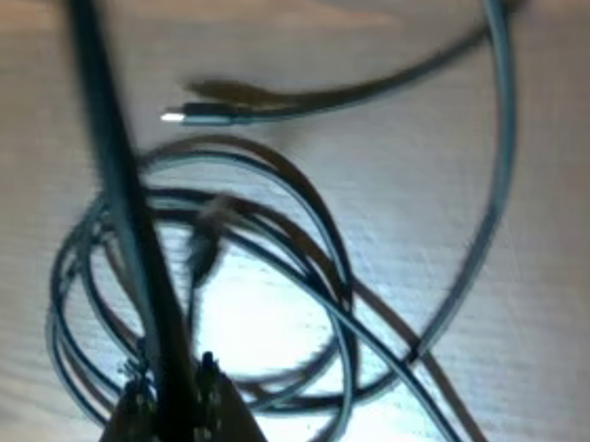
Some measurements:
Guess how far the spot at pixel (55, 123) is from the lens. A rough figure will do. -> It's roughly 27 cm from the lens.
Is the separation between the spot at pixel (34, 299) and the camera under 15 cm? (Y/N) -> N
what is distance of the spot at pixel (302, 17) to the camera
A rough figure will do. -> Looks like 24 cm.
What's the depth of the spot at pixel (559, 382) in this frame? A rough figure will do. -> About 26 cm from the camera.
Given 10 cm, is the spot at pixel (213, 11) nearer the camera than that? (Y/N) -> N
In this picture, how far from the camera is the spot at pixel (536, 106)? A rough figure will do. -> Its depth is about 24 cm.
